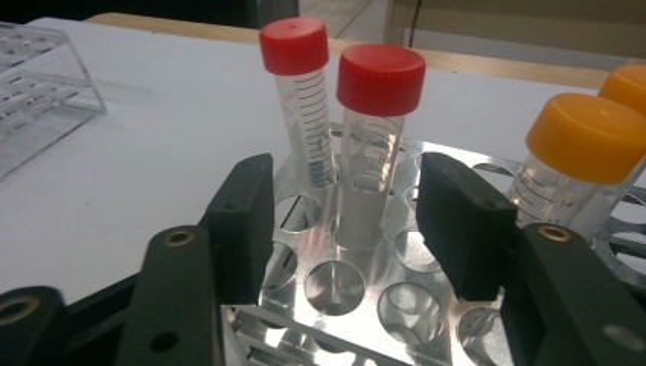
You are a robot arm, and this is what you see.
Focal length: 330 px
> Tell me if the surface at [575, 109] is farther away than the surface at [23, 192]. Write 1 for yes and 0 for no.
0
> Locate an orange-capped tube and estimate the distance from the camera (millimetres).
[579, 144], 67 millimeters
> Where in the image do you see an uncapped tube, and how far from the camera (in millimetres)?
No uncapped tube in view, so I can't say.
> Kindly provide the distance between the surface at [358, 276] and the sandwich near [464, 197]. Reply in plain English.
I can't see the sandwich here.
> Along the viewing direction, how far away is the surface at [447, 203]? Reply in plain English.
Close to 81 millimeters.
